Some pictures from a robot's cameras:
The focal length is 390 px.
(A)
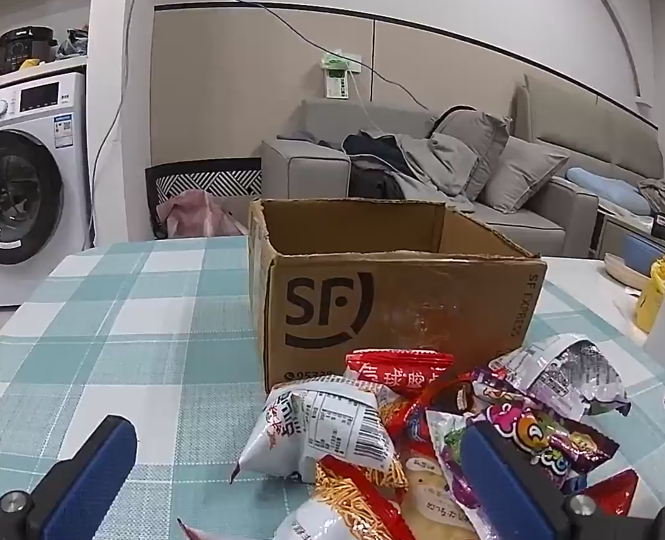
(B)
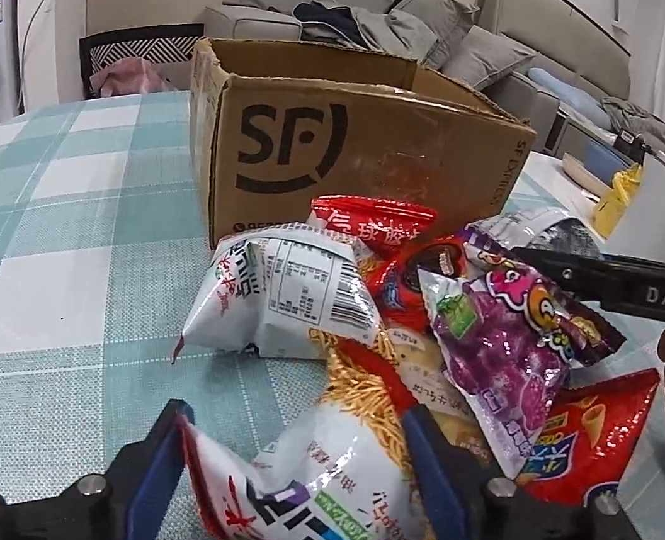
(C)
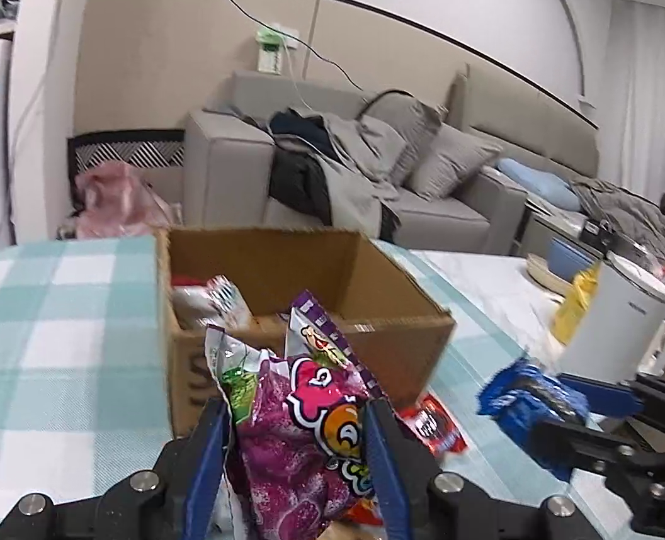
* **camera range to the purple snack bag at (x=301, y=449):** 10.9cm.
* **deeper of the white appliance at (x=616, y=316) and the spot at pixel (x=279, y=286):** The white appliance at (x=616, y=316).
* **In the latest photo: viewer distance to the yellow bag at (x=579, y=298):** 90.2cm.
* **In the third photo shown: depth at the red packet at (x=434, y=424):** 34.1cm.
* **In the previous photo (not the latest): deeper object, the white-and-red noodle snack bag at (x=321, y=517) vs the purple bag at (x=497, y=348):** The purple bag.
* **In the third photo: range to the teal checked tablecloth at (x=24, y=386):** 29.2cm.
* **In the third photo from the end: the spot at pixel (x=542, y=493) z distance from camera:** 7.1cm.
